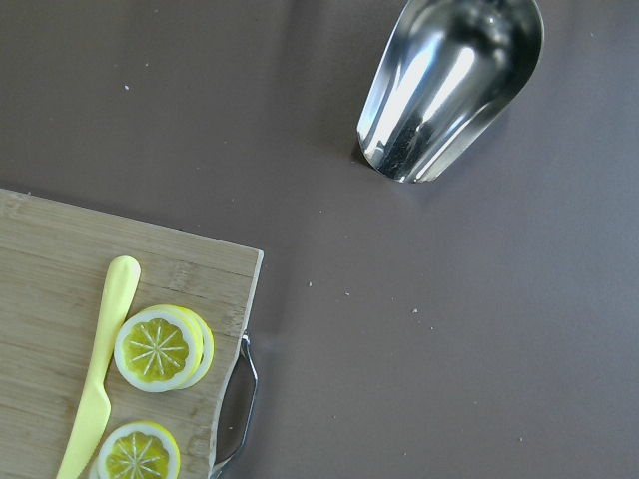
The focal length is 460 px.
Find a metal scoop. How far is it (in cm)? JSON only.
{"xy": [460, 57], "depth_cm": 32.4}
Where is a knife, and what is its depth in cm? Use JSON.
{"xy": [123, 274], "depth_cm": 32.6}
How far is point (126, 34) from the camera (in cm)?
35.7
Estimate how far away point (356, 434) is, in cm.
34.5
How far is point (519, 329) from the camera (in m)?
0.34
